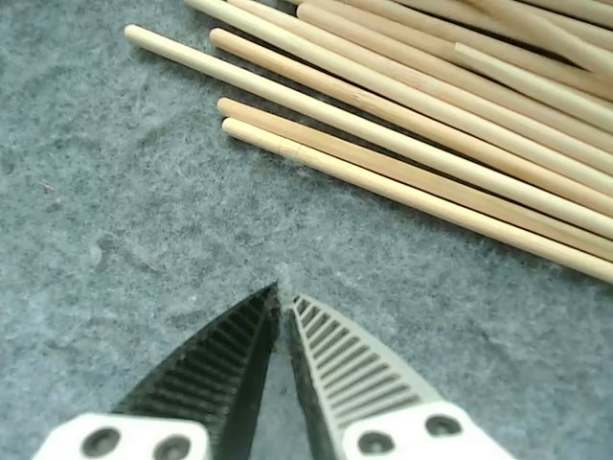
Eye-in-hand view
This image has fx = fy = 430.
The distance from the camera to point [160, 444] comes out to 6 cm.
In camera coordinates, point [292, 32] has a depth of 14 cm.
Point [279, 166] and point [222, 77] are 3 cm apart.
